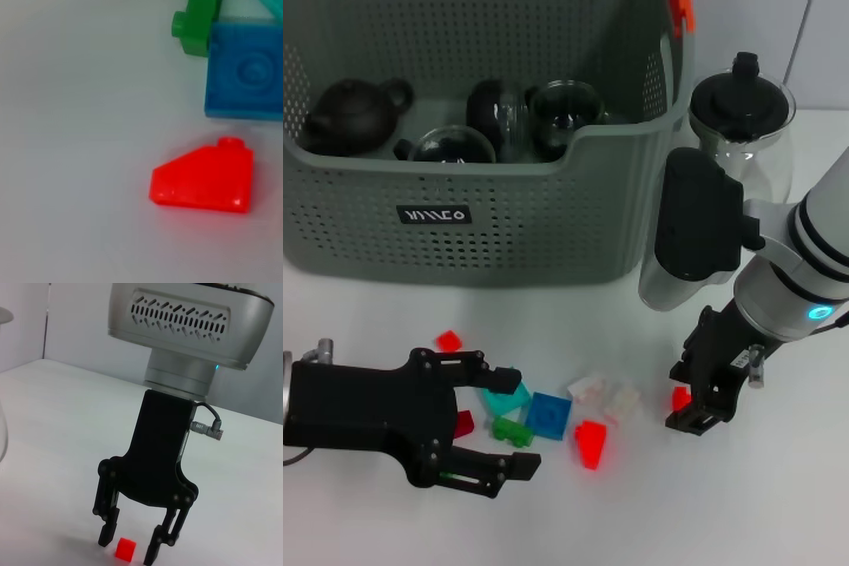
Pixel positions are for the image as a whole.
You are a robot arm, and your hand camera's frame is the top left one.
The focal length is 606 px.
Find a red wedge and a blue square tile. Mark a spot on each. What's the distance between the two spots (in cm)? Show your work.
Red wedge: pixel (204, 179), depth ≈ 19.2 cm
Blue square tile: pixel (256, 68), depth ≈ 20.7 cm
Gap in the image plane ≈ 4.0 cm
Depth gap = 20.7 − 19.2 = 1.5 cm
Straight-line distance = √(gap in the image plane² + depth gap²) = √(4.0² + 1.5²) = 4.3 cm
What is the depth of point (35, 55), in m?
0.222
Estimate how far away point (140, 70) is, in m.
0.219
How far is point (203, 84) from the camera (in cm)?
21.7
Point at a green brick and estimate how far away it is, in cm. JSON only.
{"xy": [200, 5], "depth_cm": 20.9}
